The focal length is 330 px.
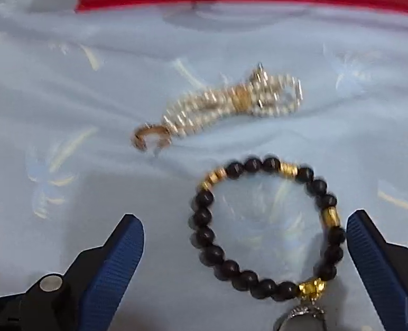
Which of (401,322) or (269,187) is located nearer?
(401,322)

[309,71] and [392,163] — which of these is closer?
[392,163]

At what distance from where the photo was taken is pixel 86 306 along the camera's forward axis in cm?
7.3

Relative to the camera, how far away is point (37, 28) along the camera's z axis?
0.205 m

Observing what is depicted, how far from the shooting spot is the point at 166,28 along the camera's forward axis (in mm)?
193

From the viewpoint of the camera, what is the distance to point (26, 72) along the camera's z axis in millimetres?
182

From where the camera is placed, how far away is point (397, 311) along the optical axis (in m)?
0.067

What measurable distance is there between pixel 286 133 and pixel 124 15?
0.139 metres

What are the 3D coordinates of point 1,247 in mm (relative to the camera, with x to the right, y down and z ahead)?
(-98, 41, 131)

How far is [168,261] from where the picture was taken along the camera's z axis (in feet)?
0.418

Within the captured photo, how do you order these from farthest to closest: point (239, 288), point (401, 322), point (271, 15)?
point (271, 15) > point (239, 288) > point (401, 322)

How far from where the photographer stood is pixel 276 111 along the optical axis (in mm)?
157

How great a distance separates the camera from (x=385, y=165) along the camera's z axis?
0.461 ft

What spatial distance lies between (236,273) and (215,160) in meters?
0.052

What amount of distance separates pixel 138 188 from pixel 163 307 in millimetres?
53

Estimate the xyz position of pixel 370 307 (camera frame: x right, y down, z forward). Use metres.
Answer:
(0.065, 0.060, 0.111)

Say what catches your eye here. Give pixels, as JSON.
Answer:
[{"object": "small gold hoop", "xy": [150, 137]}, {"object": "black bead bracelet", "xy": [267, 223]}, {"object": "pearl bracelet", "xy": [237, 101]}]

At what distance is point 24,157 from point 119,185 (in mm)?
58
